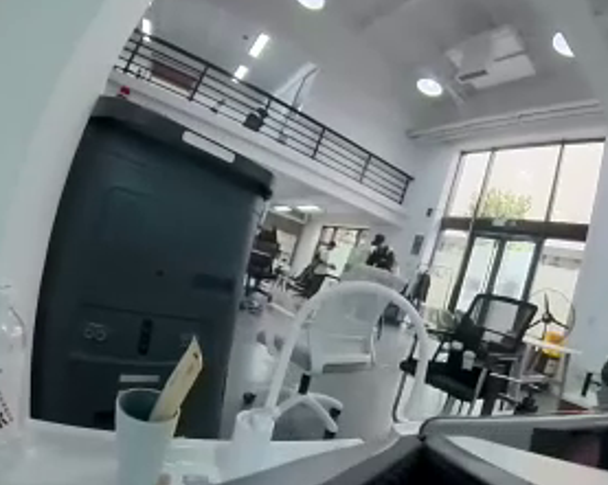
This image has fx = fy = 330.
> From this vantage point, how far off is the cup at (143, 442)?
The cup at (143, 442) sits 0.4m from the camera.
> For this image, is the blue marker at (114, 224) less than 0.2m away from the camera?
I can't tell, because I don't see any blue marker.
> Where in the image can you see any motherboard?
I can't see the motherboard here.
